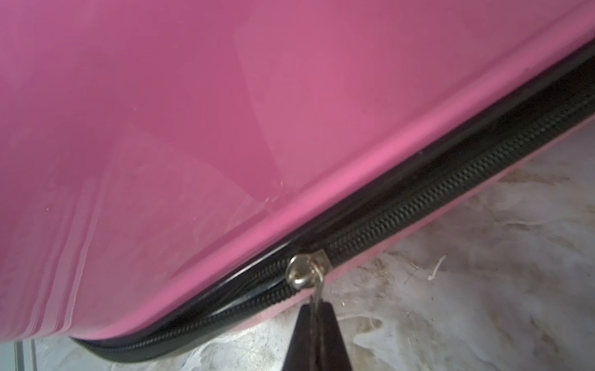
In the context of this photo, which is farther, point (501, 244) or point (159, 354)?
point (501, 244)

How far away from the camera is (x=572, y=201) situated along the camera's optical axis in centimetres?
15.5

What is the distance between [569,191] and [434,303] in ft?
0.342

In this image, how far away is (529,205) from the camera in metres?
0.163

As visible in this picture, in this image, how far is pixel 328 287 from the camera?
197 millimetres

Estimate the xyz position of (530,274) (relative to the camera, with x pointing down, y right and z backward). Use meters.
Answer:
(0.048, 0.135, -0.154)

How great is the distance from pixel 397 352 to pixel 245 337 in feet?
0.346

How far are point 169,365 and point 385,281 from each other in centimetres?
17.5

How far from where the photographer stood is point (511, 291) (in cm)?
15.5

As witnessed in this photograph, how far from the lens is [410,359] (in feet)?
0.543

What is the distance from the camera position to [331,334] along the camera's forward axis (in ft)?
0.262

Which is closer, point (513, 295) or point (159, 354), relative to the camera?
point (159, 354)

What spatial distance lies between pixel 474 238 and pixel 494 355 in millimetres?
59

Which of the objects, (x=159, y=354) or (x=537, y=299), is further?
(x=537, y=299)

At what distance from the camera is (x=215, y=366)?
0.701 feet

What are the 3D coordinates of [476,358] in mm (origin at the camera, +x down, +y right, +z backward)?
(88, 100, -153)

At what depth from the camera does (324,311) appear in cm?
8.9

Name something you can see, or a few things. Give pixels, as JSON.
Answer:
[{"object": "zippers", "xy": [460, 189]}]
